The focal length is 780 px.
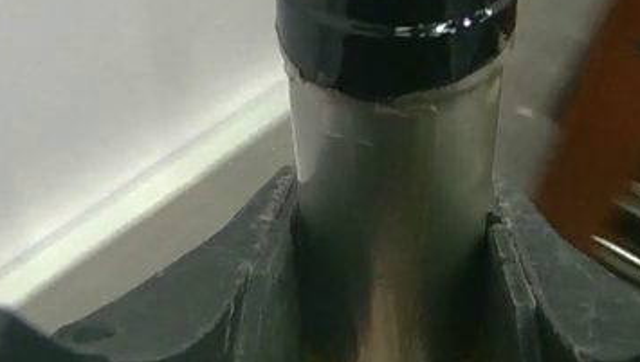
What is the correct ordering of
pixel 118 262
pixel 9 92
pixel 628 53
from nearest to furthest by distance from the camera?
pixel 628 53 → pixel 9 92 → pixel 118 262

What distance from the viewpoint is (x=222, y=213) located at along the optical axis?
0.45 meters

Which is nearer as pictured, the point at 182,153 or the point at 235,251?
the point at 235,251

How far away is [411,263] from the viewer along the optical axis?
0.11m

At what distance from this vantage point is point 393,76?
0.09m

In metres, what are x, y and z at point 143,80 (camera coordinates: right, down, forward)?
(-0.092, -0.054, 0.419)

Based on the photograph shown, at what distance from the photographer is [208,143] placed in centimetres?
47.2

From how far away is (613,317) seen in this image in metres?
0.08

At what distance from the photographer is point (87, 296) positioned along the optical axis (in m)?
0.41

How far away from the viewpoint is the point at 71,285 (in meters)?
0.41

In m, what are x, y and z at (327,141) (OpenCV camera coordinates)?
(0.001, -0.005, 0.100)

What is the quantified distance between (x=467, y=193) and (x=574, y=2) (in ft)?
1.74

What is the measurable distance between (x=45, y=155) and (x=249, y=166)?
11.5 centimetres

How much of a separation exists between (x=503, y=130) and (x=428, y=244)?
1.321ft

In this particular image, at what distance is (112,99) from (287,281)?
1.035ft

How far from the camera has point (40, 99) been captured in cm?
37.6

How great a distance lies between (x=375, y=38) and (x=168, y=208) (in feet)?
1.22

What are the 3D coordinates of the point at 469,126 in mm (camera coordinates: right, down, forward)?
(19, -7, 98)

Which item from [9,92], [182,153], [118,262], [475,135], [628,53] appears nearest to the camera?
[475,135]

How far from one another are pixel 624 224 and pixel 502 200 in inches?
8.43

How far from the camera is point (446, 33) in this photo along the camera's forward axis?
86 mm

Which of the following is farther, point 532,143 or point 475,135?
point 532,143

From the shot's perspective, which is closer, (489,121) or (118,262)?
(489,121)
